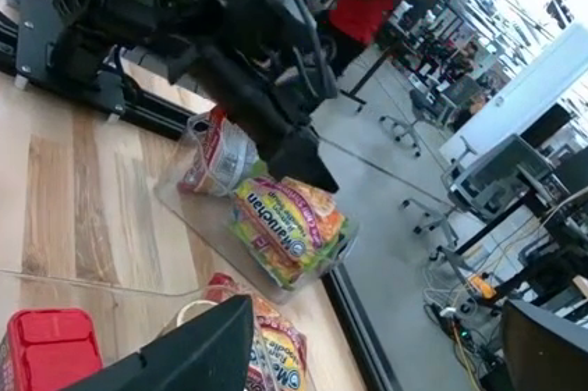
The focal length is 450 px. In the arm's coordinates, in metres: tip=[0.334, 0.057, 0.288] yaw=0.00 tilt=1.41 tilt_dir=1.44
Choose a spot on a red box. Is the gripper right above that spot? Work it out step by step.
Red box: at (45, 356)
Where the gripper would land: below the image
Error right in the image ≈ -0.064 m
Error up in the image ≈ 0.107 m
Image right, in the arm's axes = (cos(yaw), sin(yaw)) = (cos(0.00), sin(0.00)) = (1.000, 0.000)
Image up, in the arm's axes = (-sin(yaw), cos(yaw)) = (0.000, 1.000)
Move = error right × image right + error up × image up = -0.064 × (1.000, 0.000) + 0.107 × (0.000, 1.000) = (-0.064, 0.107) m
New position = tip + move = (0.334, 0.057) + (-0.064, 0.107) = (0.270, 0.164) m
Length of the move = √((-0.064)² + 0.107²) = 0.125 m
Lined up (within 0.02 m)? 0.125 ≥ 0.02, so no
